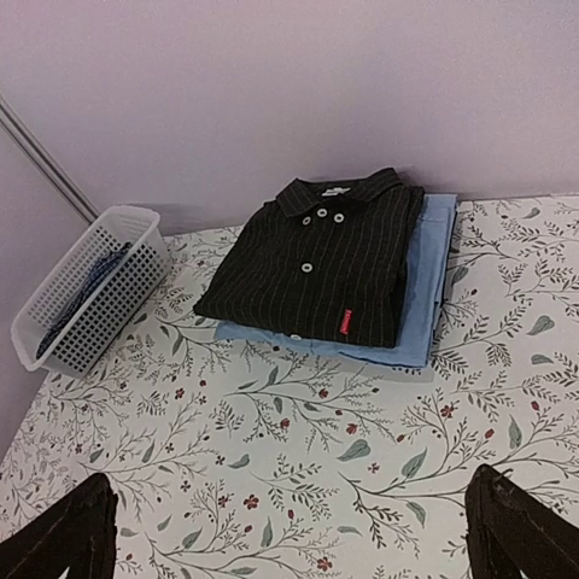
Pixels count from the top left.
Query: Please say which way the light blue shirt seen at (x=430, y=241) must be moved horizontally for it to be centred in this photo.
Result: left
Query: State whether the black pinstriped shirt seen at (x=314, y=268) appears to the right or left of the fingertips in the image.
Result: right
